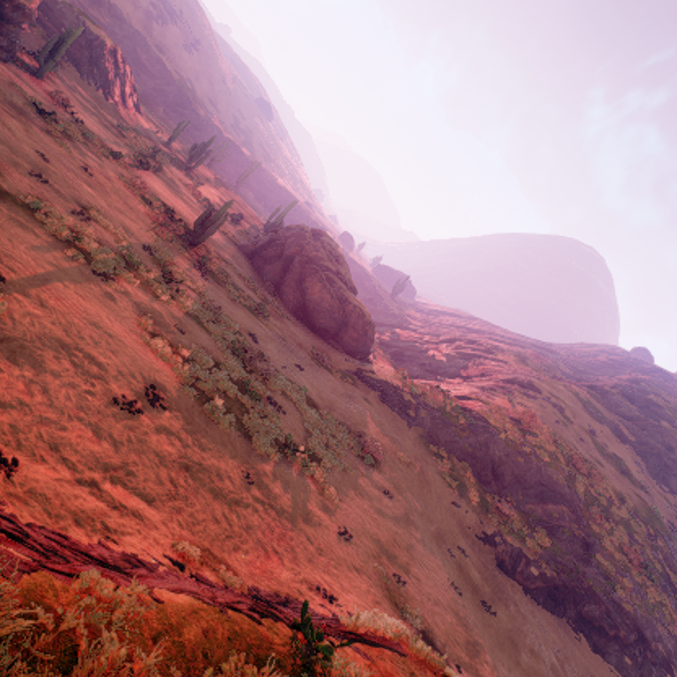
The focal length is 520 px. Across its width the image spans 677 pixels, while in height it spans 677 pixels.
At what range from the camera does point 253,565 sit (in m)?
10.2

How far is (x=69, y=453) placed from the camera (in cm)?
859

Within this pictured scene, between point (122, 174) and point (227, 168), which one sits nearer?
point (122, 174)

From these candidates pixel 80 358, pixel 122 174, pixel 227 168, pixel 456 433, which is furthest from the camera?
pixel 227 168

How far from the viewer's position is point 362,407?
85.7ft

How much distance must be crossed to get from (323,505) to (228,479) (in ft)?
12.8

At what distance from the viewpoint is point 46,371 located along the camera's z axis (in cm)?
970

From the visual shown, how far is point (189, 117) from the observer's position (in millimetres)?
64539

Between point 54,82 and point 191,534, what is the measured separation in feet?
99.1

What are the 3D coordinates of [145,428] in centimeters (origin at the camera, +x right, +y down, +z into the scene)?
(-400, 185, 1085)

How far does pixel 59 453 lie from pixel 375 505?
39.6 ft

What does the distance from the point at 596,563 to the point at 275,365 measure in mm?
20838

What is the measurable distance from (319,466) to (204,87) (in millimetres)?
72432

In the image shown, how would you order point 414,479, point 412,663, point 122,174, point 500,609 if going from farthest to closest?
point 122,174 → point 414,479 → point 500,609 → point 412,663

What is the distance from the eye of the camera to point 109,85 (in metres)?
38.0

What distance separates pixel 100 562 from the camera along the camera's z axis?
6386 mm

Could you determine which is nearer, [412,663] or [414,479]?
[412,663]

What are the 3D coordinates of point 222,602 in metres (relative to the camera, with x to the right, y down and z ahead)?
(-1.19, 2.67, 5.40)

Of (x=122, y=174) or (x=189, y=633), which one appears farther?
(x=122, y=174)

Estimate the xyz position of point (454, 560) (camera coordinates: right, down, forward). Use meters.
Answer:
(4.44, 8.46, 20.38)

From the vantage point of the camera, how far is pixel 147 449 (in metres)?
10.4

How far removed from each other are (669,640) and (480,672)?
65.9 feet

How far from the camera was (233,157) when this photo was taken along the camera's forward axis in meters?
71.3
